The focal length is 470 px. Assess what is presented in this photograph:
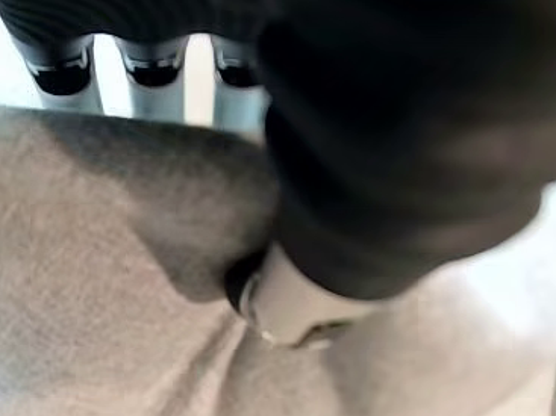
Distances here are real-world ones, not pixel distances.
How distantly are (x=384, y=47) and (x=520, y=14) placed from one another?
0.045 feet

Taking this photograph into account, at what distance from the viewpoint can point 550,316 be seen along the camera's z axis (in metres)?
0.13

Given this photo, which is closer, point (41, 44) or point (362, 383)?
point (41, 44)

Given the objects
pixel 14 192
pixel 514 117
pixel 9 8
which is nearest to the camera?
pixel 514 117

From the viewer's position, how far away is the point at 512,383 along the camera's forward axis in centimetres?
13.3

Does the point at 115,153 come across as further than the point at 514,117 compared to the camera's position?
Yes

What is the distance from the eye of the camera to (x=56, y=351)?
136 mm

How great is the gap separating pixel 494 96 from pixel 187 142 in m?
0.09

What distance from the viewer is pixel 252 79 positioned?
0.13 meters

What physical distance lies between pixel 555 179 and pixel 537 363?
8.6cm

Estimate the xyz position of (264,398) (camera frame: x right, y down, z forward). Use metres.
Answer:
(-0.004, 0.059, 0.142)

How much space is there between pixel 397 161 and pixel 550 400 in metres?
0.91

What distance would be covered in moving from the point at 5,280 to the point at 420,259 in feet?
0.39

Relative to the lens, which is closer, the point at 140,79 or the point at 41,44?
the point at 41,44

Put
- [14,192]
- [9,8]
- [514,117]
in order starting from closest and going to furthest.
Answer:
1. [514,117]
2. [9,8]
3. [14,192]

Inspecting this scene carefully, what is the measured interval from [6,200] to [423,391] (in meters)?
0.13

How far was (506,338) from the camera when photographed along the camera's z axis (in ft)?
0.43

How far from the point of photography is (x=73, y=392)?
136 millimetres

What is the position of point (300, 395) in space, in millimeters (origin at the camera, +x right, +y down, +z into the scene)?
(7, 57, 141)

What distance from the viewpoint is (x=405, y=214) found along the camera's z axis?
7.2 cm

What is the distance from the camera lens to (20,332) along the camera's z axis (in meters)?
0.13

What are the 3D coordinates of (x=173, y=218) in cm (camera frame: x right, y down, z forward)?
(-3.0, 0.3, 13.3)

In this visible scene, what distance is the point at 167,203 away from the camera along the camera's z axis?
0.13 meters
